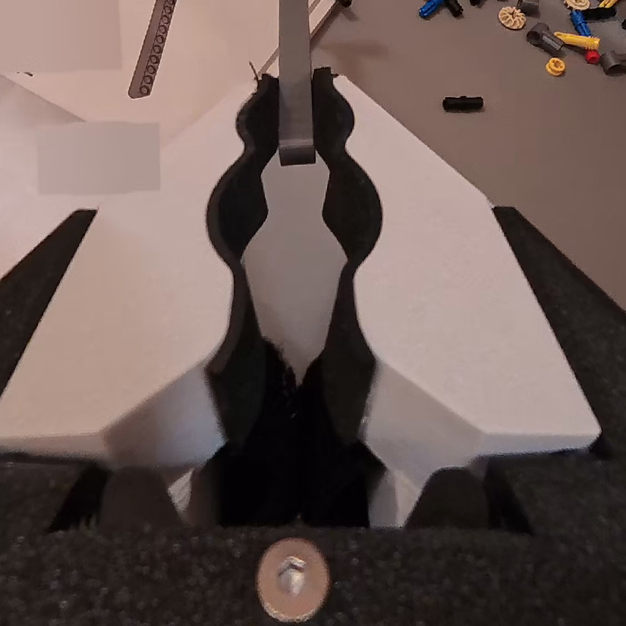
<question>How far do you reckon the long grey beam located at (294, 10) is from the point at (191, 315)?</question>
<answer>around 107 mm</answer>
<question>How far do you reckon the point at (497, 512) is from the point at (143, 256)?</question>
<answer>around 54 mm</answer>
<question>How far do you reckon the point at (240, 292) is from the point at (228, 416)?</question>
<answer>around 16 mm</answer>
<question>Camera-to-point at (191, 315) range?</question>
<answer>around 80 mm</answer>
